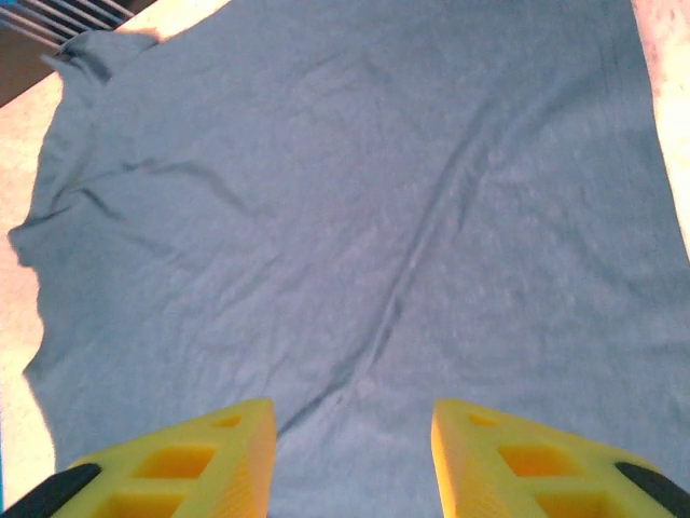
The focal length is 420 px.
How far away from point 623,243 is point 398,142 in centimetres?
14.8

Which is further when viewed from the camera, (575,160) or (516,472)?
(575,160)

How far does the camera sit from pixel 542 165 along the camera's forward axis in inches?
9.57

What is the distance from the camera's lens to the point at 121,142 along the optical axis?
44.7cm

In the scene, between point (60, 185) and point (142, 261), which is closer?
point (142, 261)

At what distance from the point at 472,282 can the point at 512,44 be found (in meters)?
0.145

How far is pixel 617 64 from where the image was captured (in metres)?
0.225

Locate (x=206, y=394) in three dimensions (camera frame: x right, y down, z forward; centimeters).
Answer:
(-12.7, 11.8, 37.9)

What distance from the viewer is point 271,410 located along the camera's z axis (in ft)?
0.296

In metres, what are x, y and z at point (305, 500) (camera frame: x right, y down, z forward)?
(-0.032, 0.183, 0.324)

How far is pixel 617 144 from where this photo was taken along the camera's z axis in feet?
0.737

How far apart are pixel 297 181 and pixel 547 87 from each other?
182 millimetres

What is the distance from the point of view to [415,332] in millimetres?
281

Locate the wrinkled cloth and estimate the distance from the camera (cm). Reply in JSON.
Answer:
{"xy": [356, 216], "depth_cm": 30.4}

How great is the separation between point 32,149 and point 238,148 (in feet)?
1.209

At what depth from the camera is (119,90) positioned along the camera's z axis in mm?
450

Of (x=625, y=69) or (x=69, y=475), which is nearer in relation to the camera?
(x=69, y=475)

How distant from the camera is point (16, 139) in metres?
0.567
